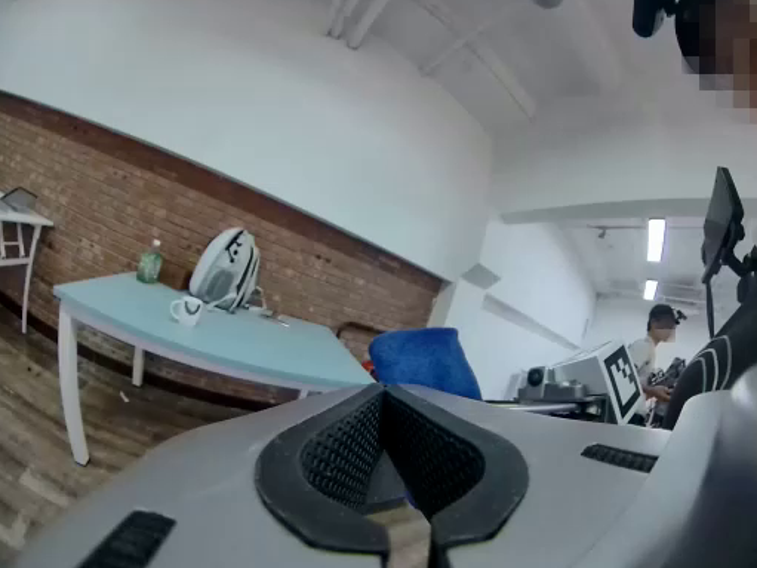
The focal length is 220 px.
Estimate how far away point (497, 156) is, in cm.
199.6
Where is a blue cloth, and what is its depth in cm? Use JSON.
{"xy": [408, 358], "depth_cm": 15.5}
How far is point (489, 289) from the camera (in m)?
2.160
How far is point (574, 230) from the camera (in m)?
2.905
